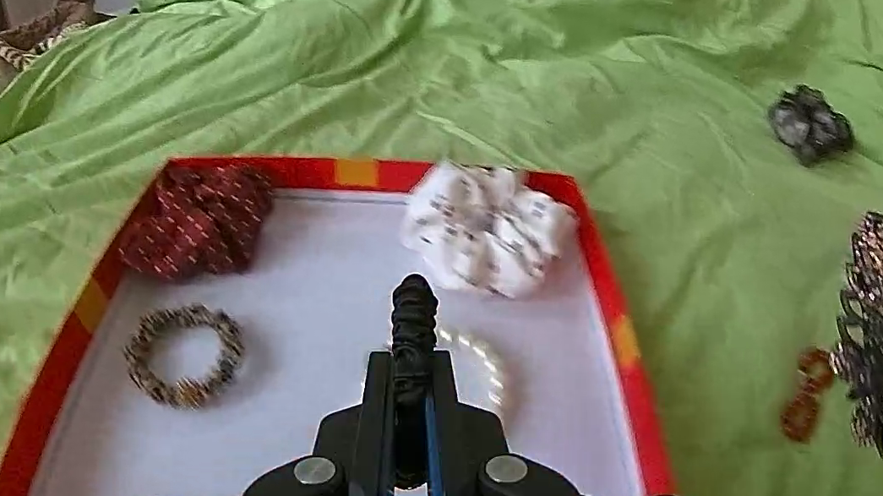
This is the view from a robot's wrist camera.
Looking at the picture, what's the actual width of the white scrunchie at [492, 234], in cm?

About 8.8cm.

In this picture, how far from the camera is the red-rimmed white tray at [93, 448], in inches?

It's about 7.3in away.

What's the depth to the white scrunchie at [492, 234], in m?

About 0.269m from the camera.

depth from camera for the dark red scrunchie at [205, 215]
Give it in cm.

It's roughly 26.0cm from the lens.

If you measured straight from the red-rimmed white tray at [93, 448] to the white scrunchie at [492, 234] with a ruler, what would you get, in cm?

About 22.2cm, straight-line.

